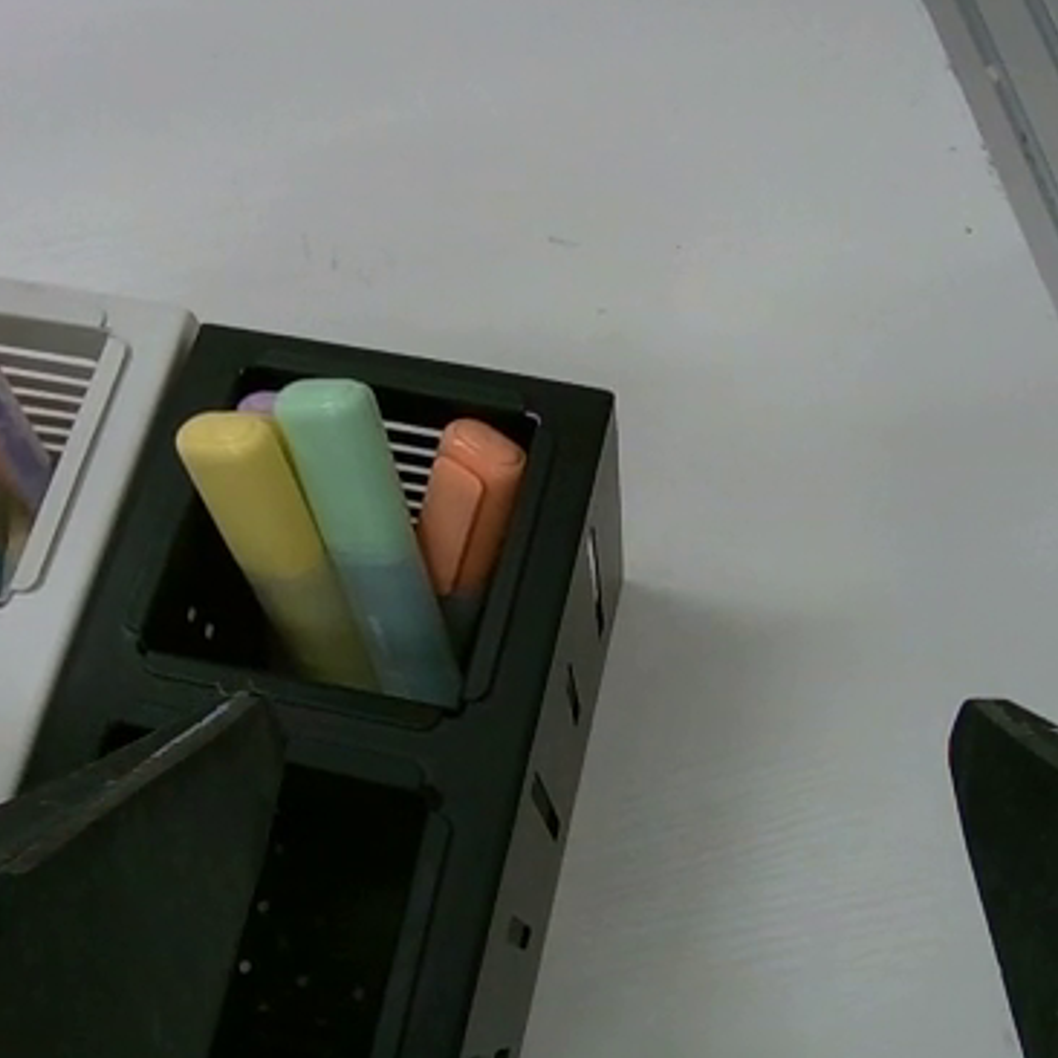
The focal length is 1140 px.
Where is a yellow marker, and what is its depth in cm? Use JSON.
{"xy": [229, 452], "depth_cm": 25.0}
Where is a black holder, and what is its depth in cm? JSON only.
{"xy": [455, 839], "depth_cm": 23.5}
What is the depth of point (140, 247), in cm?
45.2
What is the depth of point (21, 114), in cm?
47.9
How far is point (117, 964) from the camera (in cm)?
10.4
